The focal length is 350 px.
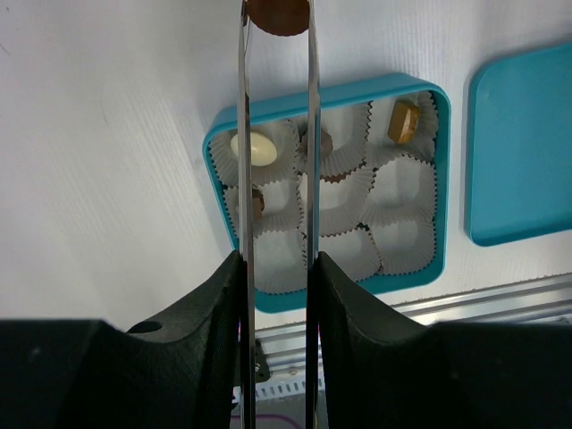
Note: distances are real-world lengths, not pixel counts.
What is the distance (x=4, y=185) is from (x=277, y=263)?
263mm

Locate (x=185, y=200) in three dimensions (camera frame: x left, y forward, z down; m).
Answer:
(0.097, 0.336, -0.015)

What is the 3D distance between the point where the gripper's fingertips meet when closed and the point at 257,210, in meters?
0.177

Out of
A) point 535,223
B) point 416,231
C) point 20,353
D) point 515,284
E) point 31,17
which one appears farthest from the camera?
point 515,284

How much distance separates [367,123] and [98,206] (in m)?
0.259

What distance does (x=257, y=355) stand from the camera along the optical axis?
43.7cm

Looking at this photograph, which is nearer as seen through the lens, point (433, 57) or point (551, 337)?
point (551, 337)

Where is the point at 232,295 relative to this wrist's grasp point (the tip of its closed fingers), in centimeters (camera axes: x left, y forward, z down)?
(1.1, -5.4, 0.3)

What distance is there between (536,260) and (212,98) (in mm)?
392

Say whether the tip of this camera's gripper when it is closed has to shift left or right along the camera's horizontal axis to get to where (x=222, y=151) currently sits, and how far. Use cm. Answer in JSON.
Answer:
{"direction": "left", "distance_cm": 5.0}

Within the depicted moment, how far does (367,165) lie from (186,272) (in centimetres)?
21.9

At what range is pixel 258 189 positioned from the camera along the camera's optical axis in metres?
0.322

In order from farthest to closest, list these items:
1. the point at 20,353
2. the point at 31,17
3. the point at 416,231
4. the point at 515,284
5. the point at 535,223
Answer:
the point at 515,284 → the point at 535,223 → the point at 416,231 → the point at 31,17 → the point at 20,353

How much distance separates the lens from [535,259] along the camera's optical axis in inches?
15.57

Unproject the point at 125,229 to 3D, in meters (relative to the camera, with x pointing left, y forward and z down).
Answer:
(0.160, 0.347, 0.013)

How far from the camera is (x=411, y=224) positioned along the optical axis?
0.339 meters

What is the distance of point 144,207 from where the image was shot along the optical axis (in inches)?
13.27

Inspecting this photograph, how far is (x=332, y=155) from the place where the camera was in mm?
304

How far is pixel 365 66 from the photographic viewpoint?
0.286 meters

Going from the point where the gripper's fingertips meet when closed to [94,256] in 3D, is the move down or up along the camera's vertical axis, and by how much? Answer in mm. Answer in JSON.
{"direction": "down", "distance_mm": 24}

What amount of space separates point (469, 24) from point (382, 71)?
0.075 m

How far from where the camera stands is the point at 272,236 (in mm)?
338

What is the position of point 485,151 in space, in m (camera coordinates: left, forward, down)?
(-0.187, 0.328, -0.061)

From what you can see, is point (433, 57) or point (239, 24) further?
point (433, 57)

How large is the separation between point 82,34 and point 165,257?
0.691 ft

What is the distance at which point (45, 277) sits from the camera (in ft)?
1.215

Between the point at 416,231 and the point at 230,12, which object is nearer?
the point at 230,12
